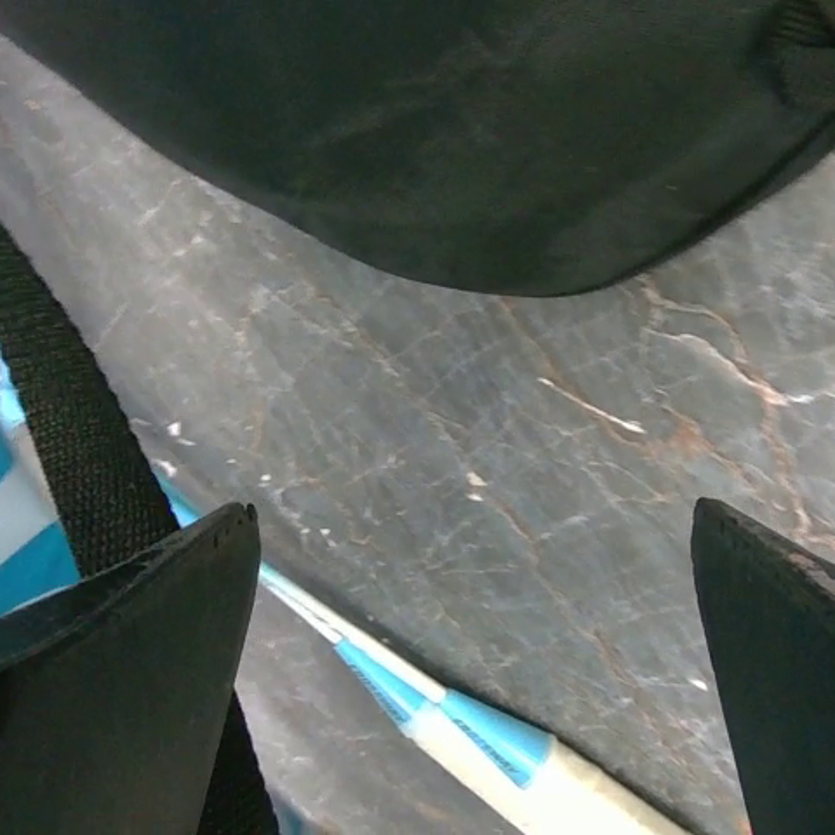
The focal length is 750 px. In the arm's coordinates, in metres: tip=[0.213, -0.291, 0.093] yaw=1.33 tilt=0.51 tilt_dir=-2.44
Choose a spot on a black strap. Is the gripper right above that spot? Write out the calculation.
Black strap: at (110, 500)
Going straight down, the gripper lands at: (592, 340)
Offset right in the image ~ -0.076 m
Offset up in the image ~ -0.005 m
Image right, in the arm's axes = (cos(yaw), sin(yaw)) = (cos(1.33), sin(1.33)) = (0.238, 0.971)
Image up, in the arm's axes = (-sin(yaw), cos(yaw)) = (-0.971, 0.238)
Move = offset right * image right + offset up * image up = -0.076 * (0.238, 0.971) + (-0.005) * (-0.971, 0.238) = (-0.013, -0.075) m
Target = tip + move = (0.213, -0.291) + (-0.013, -0.075) = (0.200, -0.366) m
Distance to move = sqrt((-0.013)**2 + (-0.075)**2) = 0.076 m
Lined up (within 0.02 m)? 0.076 >= 0.02, so no
